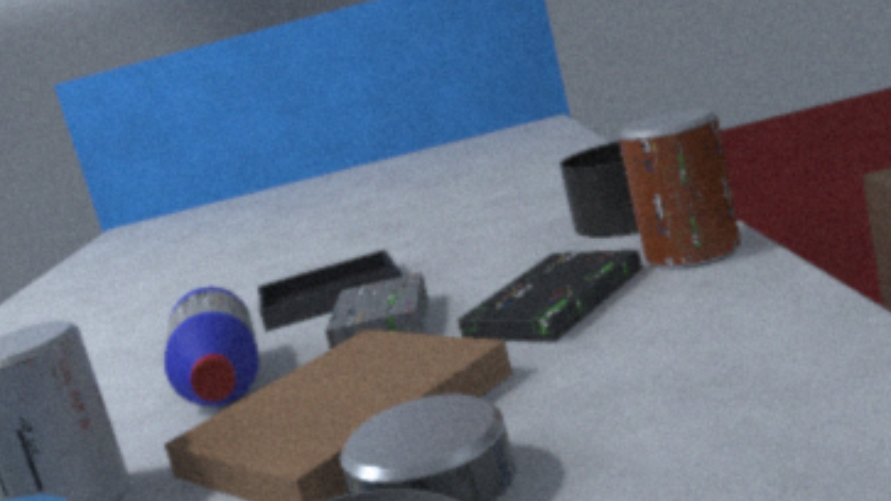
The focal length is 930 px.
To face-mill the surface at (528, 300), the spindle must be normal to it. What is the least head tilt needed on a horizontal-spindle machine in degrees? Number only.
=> 90
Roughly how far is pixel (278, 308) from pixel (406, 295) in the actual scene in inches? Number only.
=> 5.7
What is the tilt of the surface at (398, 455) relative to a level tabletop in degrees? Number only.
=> 1
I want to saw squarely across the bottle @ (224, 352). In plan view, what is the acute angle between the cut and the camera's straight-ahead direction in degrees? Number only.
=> 75
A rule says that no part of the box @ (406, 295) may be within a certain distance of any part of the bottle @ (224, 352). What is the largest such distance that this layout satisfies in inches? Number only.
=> 2.0
